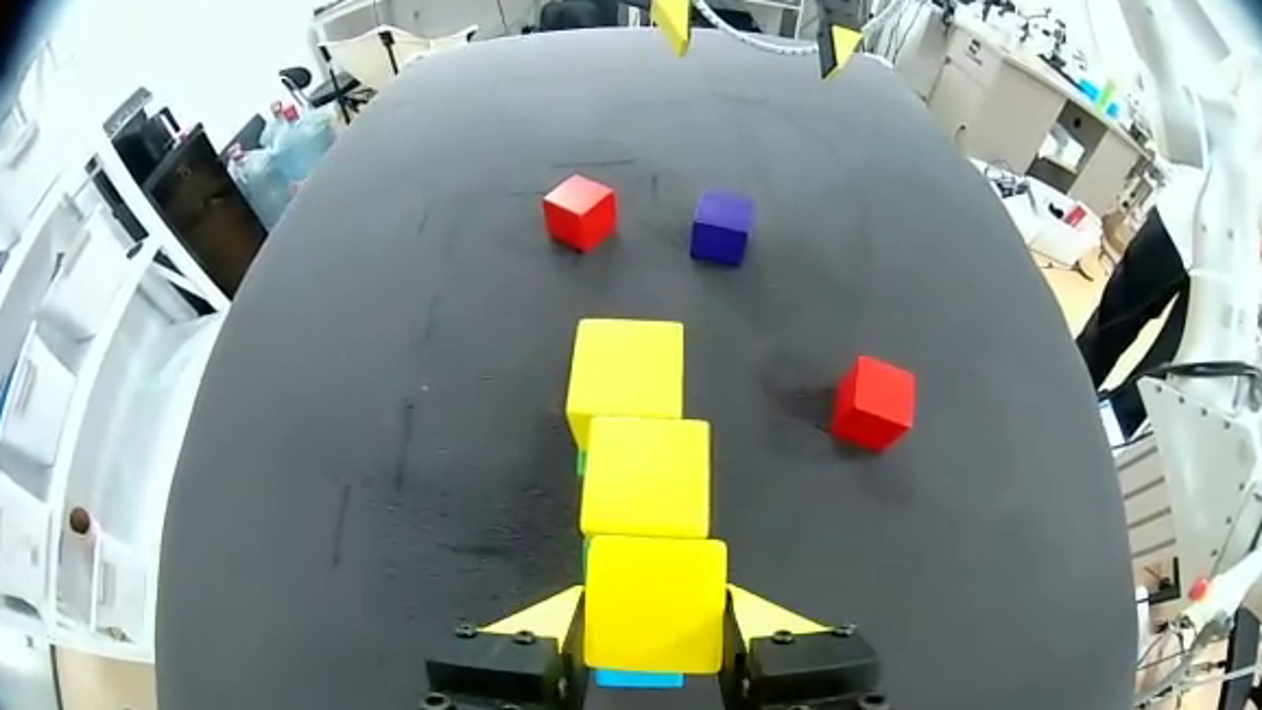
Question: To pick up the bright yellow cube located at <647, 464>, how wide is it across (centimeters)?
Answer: 3.0cm

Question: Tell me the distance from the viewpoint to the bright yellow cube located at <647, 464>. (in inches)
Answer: 4.5in

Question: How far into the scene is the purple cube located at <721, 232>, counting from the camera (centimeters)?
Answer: 23.6cm

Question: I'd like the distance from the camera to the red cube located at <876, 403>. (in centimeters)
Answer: 19.1cm

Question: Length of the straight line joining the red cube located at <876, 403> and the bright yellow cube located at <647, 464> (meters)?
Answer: 0.130m

